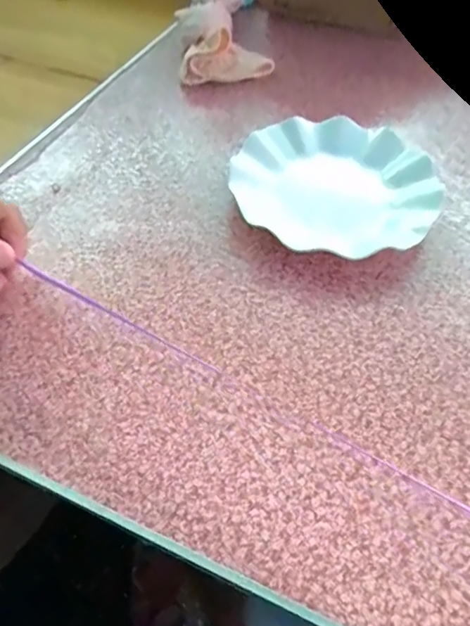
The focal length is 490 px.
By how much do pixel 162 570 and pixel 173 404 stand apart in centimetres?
71.5

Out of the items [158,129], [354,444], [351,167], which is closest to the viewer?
[354,444]

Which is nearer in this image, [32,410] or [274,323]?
[32,410]

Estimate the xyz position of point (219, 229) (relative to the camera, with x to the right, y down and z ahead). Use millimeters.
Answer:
(-14, -72, 421)

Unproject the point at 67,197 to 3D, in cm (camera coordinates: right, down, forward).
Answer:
(-15.2, -10.5, 44.1)

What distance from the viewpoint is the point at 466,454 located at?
12.09 inches

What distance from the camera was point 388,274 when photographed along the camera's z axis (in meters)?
0.395

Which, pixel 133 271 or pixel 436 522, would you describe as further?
pixel 133 271

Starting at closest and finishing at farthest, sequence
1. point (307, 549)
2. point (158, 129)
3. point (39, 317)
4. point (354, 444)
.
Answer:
point (307, 549) < point (354, 444) < point (39, 317) < point (158, 129)

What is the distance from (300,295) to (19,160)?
30.3 centimetres

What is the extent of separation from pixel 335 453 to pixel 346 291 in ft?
0.438

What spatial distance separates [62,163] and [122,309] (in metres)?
0.187

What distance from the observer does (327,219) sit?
412 mm

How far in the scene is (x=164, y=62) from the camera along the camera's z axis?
1.857 ft

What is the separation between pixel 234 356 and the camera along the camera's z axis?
34.8 centimetres

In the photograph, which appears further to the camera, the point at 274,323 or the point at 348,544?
the point at 274,323

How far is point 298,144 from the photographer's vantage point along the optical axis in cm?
46.6

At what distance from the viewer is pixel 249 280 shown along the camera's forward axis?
0.390 metres

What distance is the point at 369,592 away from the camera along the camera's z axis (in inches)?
10.24

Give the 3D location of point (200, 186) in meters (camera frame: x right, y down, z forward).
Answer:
(-0.032, -0.118, 0.454)

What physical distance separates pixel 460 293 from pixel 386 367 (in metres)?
0.098

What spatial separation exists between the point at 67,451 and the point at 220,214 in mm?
235

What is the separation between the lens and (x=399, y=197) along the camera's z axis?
1.419 ft
